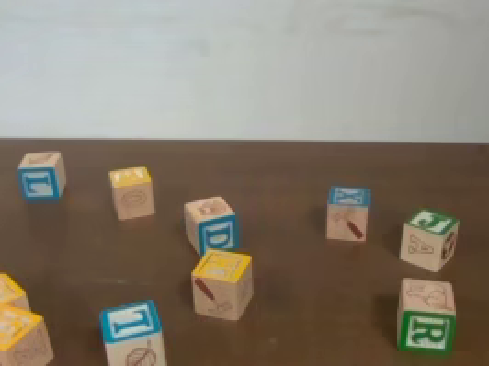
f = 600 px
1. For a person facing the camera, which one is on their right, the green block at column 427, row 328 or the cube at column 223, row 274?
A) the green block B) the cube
B
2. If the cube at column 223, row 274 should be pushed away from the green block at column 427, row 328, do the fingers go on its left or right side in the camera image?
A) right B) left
A
